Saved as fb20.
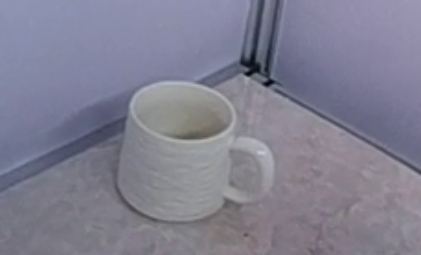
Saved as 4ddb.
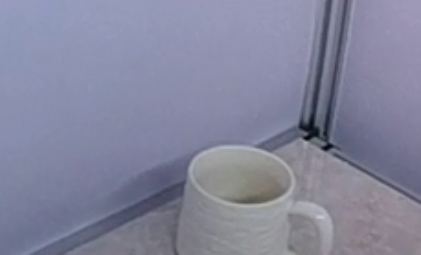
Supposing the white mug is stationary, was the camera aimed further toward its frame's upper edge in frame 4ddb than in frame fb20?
yes
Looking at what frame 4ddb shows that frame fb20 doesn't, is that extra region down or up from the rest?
up
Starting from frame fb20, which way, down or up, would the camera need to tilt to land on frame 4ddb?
up
